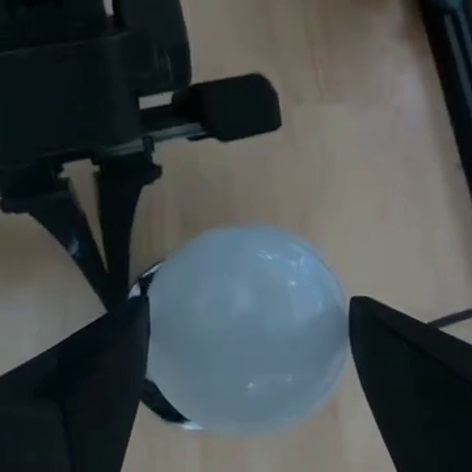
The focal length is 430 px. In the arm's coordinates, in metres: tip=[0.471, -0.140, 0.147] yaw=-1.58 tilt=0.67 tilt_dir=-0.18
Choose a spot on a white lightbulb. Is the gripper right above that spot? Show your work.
White lightbulb: pixel (248, 300)
Going straight down, the gripper lands at: (247, 310)
Error right in the picture ~ 0.000 m
Error up in the picture ~ 0.003 m
Picture right, in the arm's axes = (cos(yaw), sin(yaw)) = (cos(-1.58), sin(-1.58)) = (-0.009, -1.000)
Picture up, in the arm's axes = (-sin(yaw), cos(yaw)) = (1.000, -0.009)
Move = error right * picture right + error up * picture up = 0.000 * (-0.009, -1.000) + 0.003 * (1.000, -0.009) = (0.003, 0.000) m
Target = tip + move = (0.471, -0.140) + (0.003, 0.000) = (0.474, -0.140) m
Distance to move = sqrt(0.003**2 + 0.000**2) = 0.003 m
Lined up (within 0.02 m)? 0.003 < 0.02, so yes
